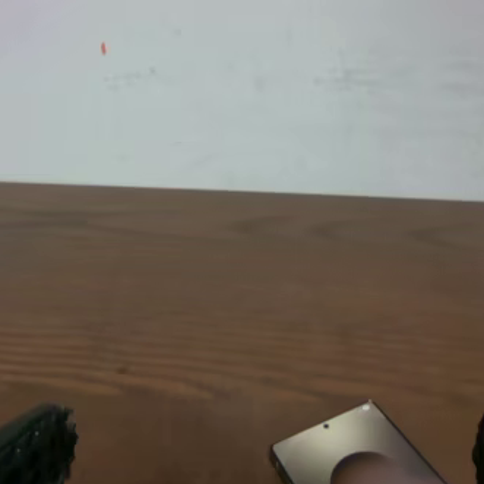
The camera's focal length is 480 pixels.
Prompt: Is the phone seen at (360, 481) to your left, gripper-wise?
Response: No

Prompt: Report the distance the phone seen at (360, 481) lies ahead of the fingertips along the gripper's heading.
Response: 114 mm

